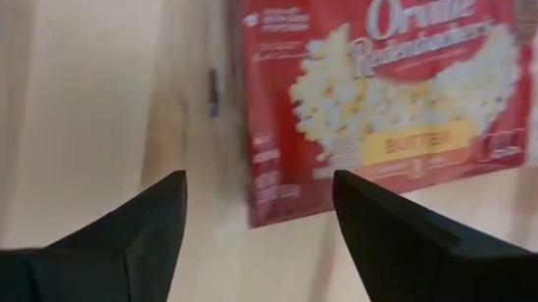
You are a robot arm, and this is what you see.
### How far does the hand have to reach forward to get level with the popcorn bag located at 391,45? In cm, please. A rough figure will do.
It's 4 centimeters.

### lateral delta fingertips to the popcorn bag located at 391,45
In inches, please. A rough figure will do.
Around 2 inches right.

